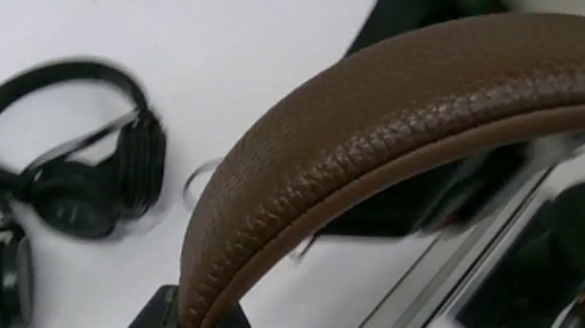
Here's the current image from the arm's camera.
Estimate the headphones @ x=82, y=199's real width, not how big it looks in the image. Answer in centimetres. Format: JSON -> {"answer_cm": 13.5}
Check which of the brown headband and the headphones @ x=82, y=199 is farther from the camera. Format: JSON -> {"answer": "headphones"}
